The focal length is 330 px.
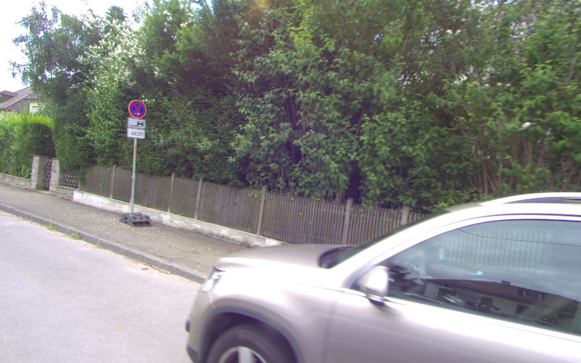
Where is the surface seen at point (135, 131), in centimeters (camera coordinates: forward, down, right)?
(808, -116, -374)

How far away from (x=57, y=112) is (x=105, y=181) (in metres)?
2.83

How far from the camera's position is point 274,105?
6.66 m

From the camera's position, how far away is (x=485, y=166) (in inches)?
190

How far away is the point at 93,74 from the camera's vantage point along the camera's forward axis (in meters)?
10.7

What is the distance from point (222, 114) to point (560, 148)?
622 centimetres

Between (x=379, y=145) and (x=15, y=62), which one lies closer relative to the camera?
(x=379, y=145)

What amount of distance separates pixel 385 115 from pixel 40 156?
13.4m

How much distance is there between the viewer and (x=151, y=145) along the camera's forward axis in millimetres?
8526

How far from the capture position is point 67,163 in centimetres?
1085

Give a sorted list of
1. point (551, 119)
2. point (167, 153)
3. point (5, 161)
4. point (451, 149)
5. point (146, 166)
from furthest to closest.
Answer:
point (5, 161) → point (146, 166) → point (167, 153) → point (451, 149) → point (551, 119)

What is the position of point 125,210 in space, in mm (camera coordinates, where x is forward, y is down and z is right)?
(9216, 785, -4546)

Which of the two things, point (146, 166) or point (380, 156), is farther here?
point (146, 166)

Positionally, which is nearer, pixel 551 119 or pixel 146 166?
pixel 551 119

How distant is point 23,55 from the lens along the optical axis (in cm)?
1009

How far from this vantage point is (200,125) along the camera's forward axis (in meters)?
7.56

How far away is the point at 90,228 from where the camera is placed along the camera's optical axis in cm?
711

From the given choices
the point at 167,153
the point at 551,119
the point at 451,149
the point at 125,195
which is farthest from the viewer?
the point at 125,195

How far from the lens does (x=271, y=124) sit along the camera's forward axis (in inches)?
269

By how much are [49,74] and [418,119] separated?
12.2 meters

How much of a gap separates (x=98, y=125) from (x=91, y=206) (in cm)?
243

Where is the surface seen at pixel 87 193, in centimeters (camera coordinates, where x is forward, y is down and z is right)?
(1052, 36, -636)

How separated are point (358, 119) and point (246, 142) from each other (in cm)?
231
